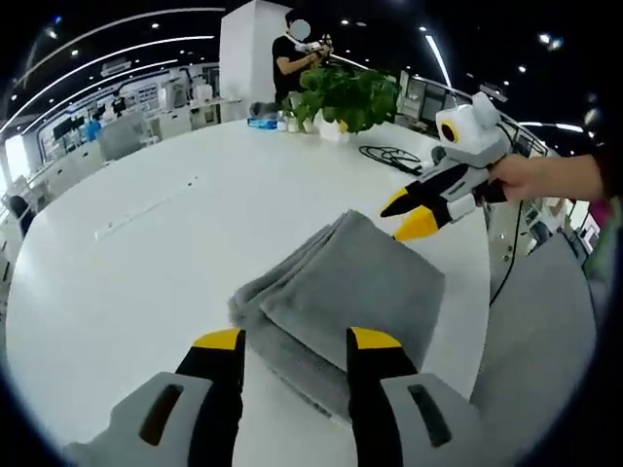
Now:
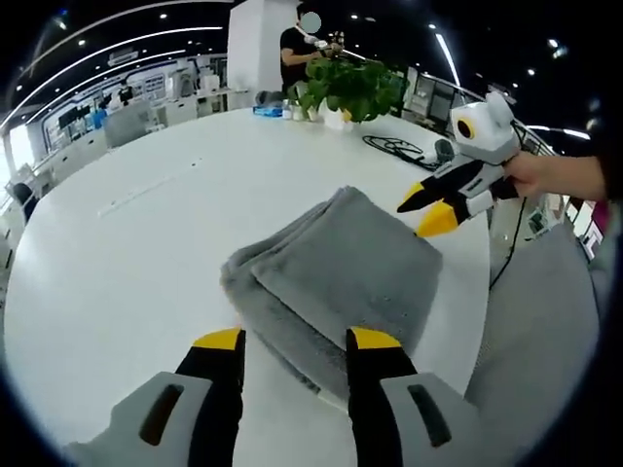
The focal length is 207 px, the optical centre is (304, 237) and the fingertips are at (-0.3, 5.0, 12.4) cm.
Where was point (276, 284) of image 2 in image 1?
[286, 320]
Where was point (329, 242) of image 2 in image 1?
[334, 270]
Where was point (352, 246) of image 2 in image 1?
[358, 274]
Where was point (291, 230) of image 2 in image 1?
[297, 259]
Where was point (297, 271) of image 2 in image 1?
[305, 303]
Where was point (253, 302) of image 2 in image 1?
[264, 338]
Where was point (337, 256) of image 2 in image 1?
[343, 286]
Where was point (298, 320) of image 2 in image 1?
[309, 353]
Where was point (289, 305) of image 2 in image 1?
[299, 339]
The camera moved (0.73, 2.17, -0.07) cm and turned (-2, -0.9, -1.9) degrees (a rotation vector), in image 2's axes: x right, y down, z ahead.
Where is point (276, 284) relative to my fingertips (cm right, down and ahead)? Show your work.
In image 1: (286, 320)
Lens distortion: too large to triangulate
Depth by eye ≈ 15.9 cm
Right of the camera = (x - centre x) · depth / focal length = (276 - 304) · 15.9 / 207 = -2.2 cm
Down from the camera = (y - centre y) · depth / focal length = (284 - 237) · 15.9 / 207 = 3.6 cm
From the fingertips = (right, down, depth) - fingertips = (-2.2, 3.6, 15.9) - (-0.3, 5.0, 12.4) = (-1.9, -1.4, 3.5) cm
Between the fingers? no
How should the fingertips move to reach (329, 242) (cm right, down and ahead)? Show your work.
In image 1: (334, 270)
Lens distortion: small
Corrected for the turn = (334, 270) rotated by (2, 0.9, 1.9) degrees = (336, 264)
Shift in y = 264 - 242 = 22 px
Pixels from centre = 264 - 237 = 27 px
Depth = (focal length · move down - pixels from centre · move ahead) / shift = (207 · 2.17 - 27 · (-0.07)) / 22 = (449.19 - (-1.89)) / 22 = 451.08 / 22 = 20.5 cm
Right of the camera = (x - centre x) · depth / focal length = (329 - 304) · 20.5 / 207 = 2.5 cm
Down from the camera = (y - centre y) · depth / focal length = (242 - 237) · 20.5 / 207 = 0.5 cm
From the fingertips = (right, down, depth) - fingertips = (2.5, 0.5, 20.5) - (-0.3, 5.0, 12.4) = (2.8, -4.5, 8.1) cm
Between the fingers? no
